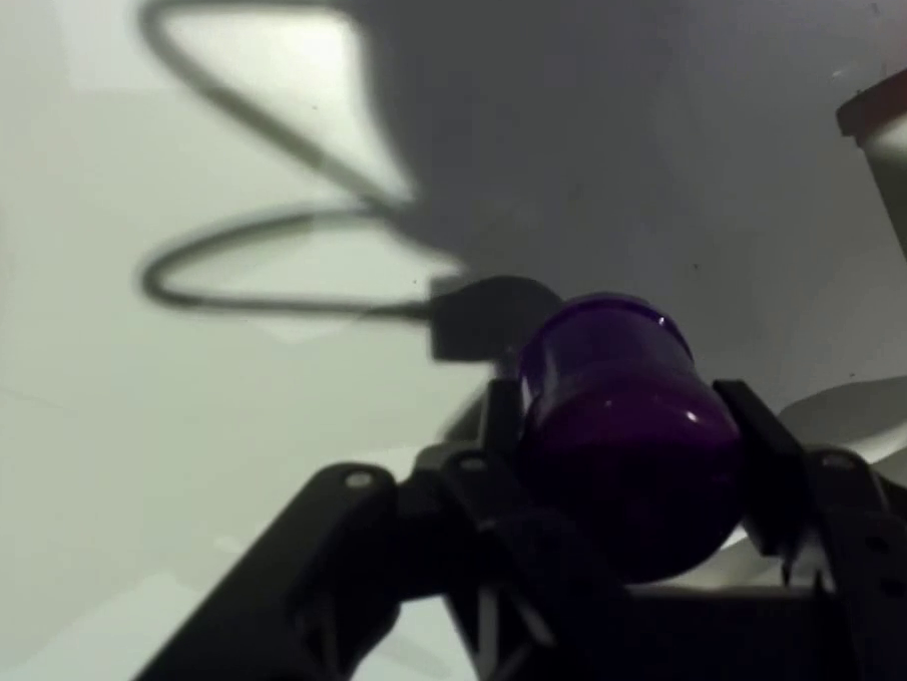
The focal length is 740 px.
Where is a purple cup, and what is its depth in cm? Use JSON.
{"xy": [621, 410], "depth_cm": 13.5}
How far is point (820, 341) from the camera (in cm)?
23.7
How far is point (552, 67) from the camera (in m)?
0.20
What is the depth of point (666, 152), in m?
0.21
